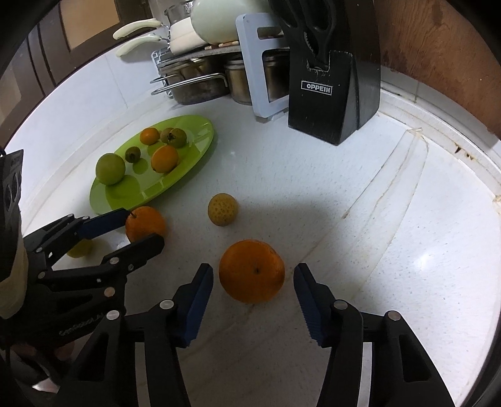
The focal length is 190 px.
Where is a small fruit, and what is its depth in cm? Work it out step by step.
Location: (223, 207)
Opposite edges: (217, 225), (227, 194)
Apparent span = √((227 − 217)² + (225 − 194)²) = 33 px
Actual span ≈ 2.8 cm
Depth = focal length × actual span ÷ apparent span = 190 × 2.8 ÷ 33 = 16.1 cm
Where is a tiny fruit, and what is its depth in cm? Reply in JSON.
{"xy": [166, 157], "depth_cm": 20.8}
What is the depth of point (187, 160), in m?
0.217
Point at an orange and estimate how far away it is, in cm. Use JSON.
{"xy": [251, 269], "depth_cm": 10.9}
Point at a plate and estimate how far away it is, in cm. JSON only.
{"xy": [141, 184], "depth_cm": 22.4}
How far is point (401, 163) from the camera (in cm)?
18.5
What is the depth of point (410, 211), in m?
0.146
